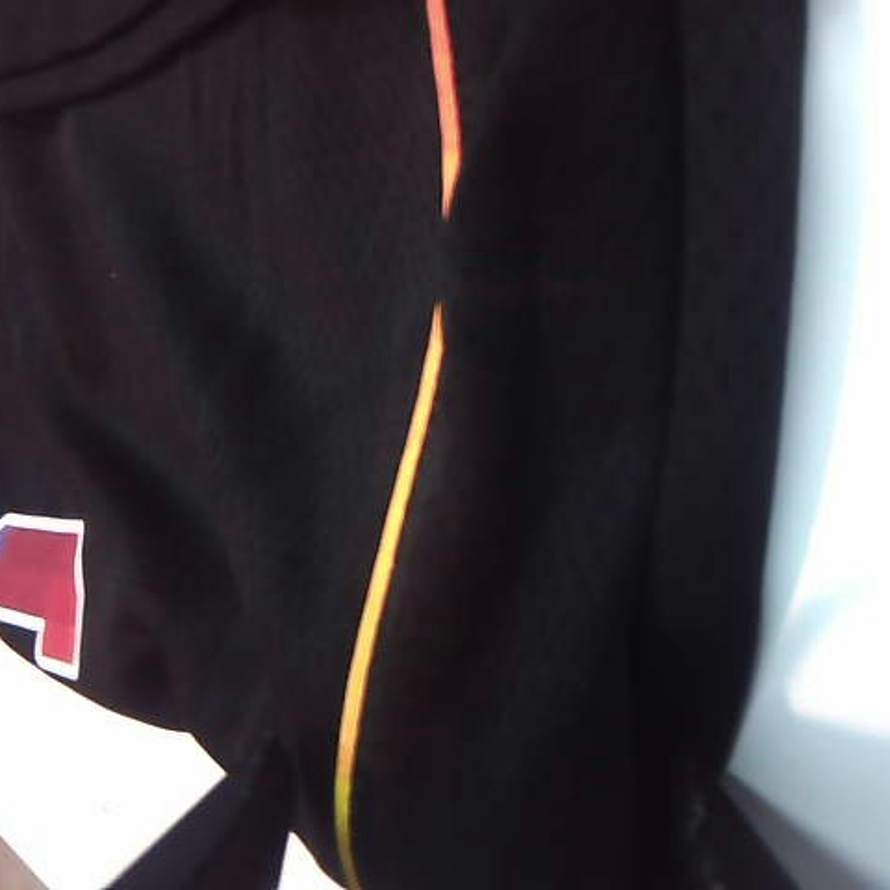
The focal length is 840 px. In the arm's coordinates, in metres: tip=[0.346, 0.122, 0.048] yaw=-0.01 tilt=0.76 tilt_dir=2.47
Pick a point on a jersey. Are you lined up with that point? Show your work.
Jersey: at (368, 306)
Where the gripper would land if it went straight down: (528, 744)
Error right in the image ≈ -0.033 m
Error up in the image ≈ 0.053 m
Image right, in the arm's axes = (cos(yaw), sin(yaw)) = (cos(-0.01), sin(-0.01)) = (1.000, -0.010)
Image up, in the arm's axes = (-sin(yaw), cos(yaw)) = (0.010, 1.000)
Move = error right × image right + error up × image up = -0.033 × (1.000, -0.010) + 0.053 × (0.010, 1.000) = (-0.032, 0.053) m
New position = tip + move = (0.346, 0.122) + (-0.032, 0.053) = (0.314, 0.175) m
Length of the move = √((-0.032)² + 0.053²) = 0.062 m
Lined up (within 0.02 m)? 0.062 ≥ 0.02, so no
